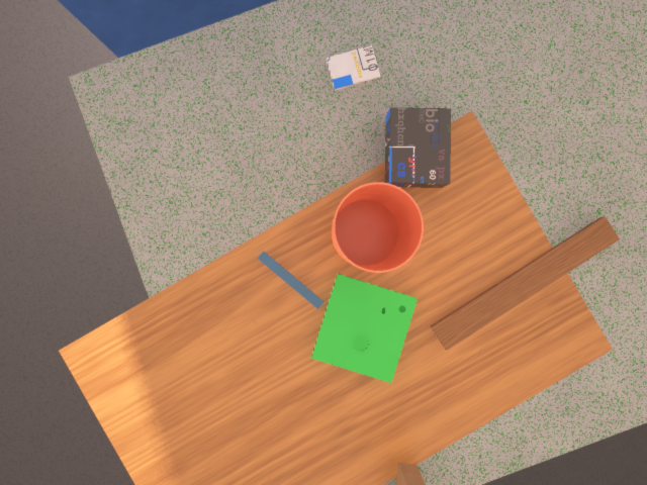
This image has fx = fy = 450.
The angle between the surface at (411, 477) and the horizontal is 90°.
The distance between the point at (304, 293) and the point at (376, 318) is 8.1 cm.
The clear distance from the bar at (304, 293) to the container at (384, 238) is 5.0 cm.
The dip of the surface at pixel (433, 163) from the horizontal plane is 0°.
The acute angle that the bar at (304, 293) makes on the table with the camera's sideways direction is 40°.
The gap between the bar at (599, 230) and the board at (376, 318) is 2.4 cm.
